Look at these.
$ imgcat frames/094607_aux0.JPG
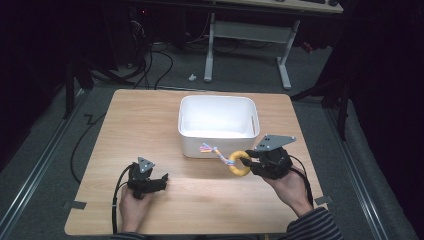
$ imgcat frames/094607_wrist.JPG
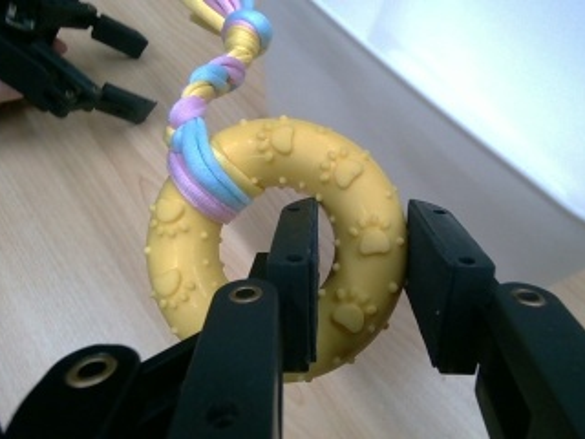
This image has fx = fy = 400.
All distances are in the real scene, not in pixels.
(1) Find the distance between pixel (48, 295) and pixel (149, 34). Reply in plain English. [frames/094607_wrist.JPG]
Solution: From pixel (48, 295) to pixel (149, 34) it is 259 mm.
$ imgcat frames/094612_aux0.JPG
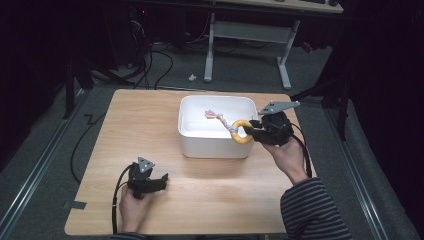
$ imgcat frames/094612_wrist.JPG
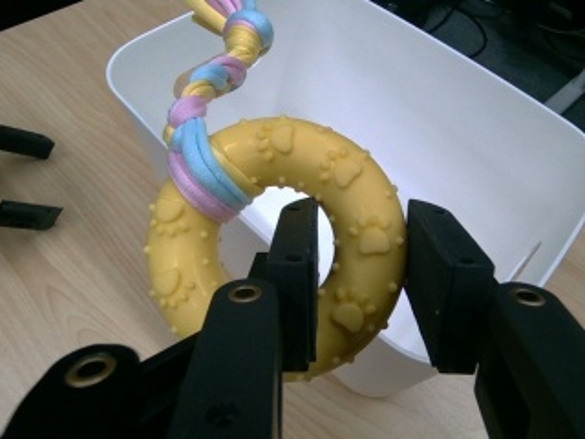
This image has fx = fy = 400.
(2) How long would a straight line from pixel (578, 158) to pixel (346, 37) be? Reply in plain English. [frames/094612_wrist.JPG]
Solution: A string stretched from pixel (578, 158) to pixel (346, 37) would measure 189 mm.
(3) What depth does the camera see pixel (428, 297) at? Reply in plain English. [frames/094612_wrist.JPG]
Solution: The depth of pixel (428, 297) is 81 mm.
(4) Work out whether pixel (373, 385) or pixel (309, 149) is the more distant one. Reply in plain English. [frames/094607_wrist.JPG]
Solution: From the camera's viewpoint, the farther of pixel (373, 385) and pixel (309, 149) is pixel (373, 385).
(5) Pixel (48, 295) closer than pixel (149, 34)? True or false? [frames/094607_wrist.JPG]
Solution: True
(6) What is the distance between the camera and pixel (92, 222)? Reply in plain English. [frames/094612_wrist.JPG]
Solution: From the lens, pixel (92, 222) is about 352 mm away.
